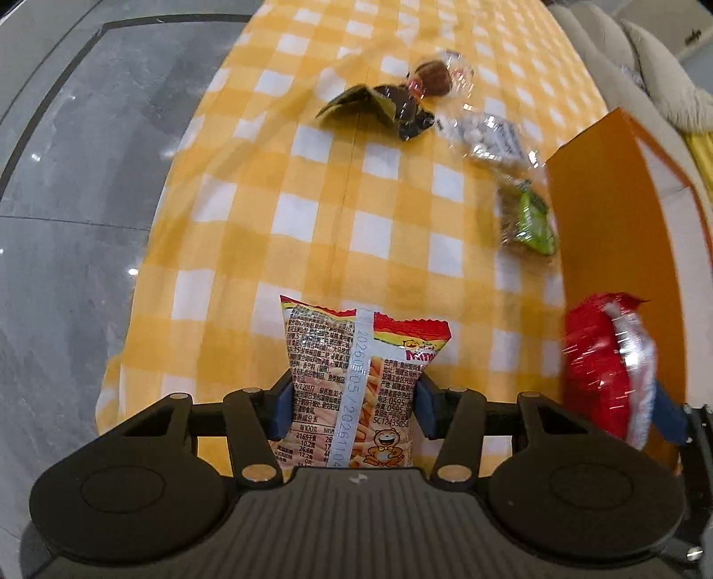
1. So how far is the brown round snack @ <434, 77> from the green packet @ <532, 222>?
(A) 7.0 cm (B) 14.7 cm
(B)
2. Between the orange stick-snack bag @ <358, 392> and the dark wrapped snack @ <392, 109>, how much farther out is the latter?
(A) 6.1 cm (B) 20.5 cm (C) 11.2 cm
(A)
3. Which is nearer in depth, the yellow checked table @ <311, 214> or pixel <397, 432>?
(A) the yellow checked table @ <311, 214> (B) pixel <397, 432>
(B)
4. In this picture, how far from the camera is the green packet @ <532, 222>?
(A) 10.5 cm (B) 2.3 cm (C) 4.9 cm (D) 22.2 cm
(D)
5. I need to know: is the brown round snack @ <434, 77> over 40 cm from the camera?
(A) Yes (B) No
(B)
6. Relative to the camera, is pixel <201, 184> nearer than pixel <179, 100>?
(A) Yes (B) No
(A)
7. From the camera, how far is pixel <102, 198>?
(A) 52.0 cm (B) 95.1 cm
(A)
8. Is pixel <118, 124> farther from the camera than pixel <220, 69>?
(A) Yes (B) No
(A)
